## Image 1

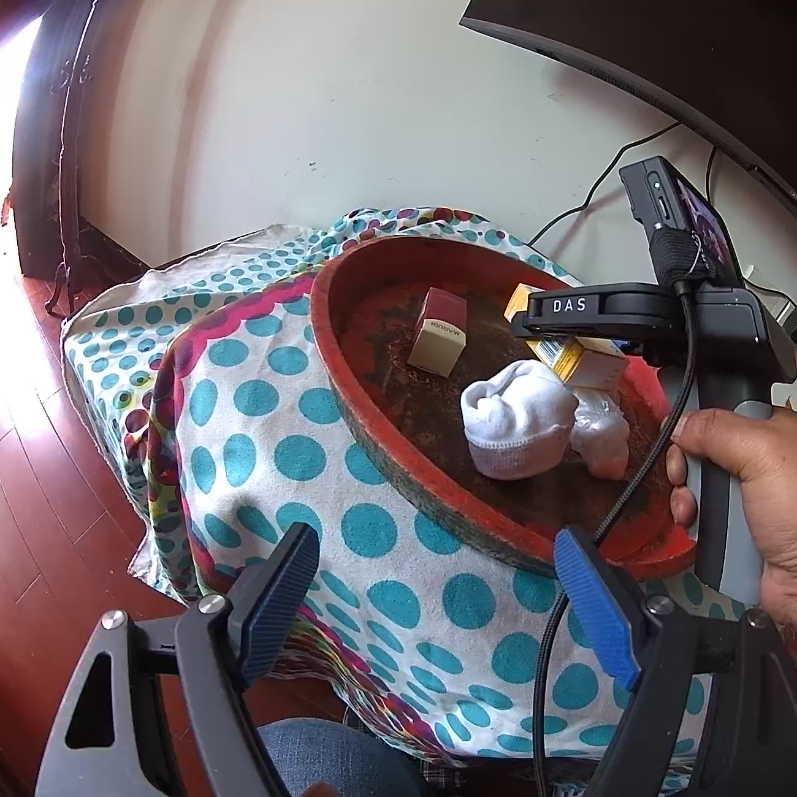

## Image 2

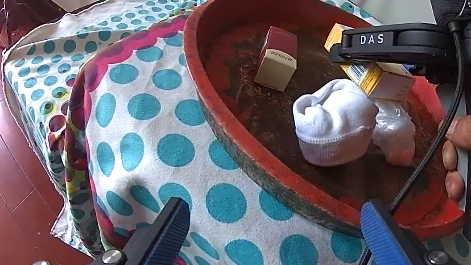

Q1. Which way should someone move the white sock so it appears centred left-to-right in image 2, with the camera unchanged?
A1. Left.

